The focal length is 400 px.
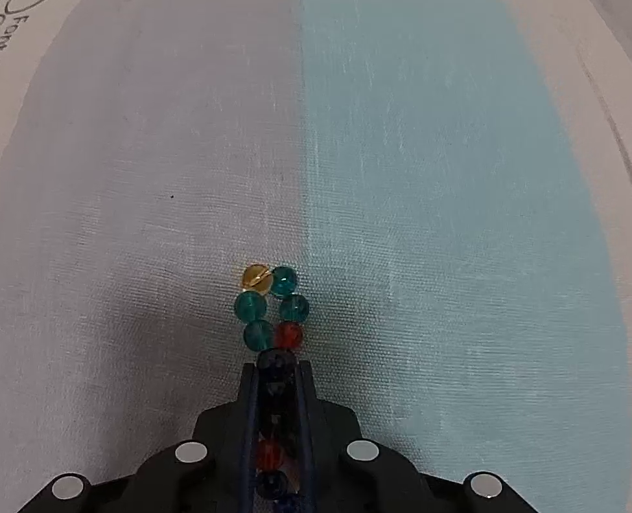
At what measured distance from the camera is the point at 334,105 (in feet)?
0.540

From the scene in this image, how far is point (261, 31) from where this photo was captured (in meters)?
0.180

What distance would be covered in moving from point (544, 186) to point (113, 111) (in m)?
0.199

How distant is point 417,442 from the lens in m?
0.120

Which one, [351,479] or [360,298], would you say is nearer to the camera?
[351,479]

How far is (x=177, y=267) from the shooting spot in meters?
0.132

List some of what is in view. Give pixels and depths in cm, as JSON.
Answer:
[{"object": "striped cloth", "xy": [408, 148], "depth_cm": 16.1}]

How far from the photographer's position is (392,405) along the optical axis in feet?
0.405

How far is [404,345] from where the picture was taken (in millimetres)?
131

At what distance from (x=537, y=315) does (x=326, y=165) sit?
0.336 feet

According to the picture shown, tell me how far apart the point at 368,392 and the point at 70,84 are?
194 millimetres

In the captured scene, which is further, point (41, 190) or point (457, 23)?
point (457, 23)

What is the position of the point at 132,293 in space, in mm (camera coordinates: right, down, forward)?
(-63, 12, 126)

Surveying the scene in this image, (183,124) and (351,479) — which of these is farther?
(183,124)

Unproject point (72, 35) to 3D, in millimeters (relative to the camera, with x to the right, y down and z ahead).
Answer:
(-136, -133, 174)

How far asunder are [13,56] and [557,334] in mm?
319

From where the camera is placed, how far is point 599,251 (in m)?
0.156

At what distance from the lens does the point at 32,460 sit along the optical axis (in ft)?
0.326
